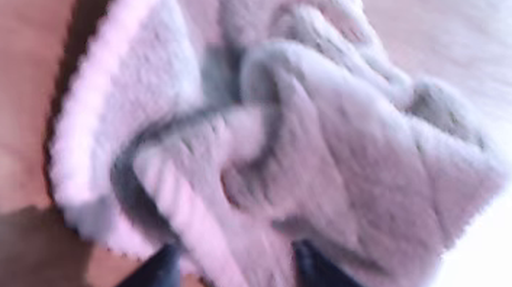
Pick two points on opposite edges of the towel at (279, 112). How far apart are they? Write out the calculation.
True span ≈ 12.1 cm
Opposite edges: (101, 20), (475, 213)
Apparent span = √((475 - 101)² + (213 - 20)²) = 421 px
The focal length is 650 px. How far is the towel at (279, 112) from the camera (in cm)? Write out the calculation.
Distance from the camera = focal length · true span / apparent span = 650 · 12.1 / 421 = 18.7 cm
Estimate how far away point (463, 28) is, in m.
0.49
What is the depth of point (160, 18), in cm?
20.4
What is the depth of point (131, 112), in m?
0.20
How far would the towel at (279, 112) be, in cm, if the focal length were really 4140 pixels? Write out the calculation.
Distance from the camera = focal length · true span / apparent span = 4140 · 12.1 / 421 = 119.0 cm
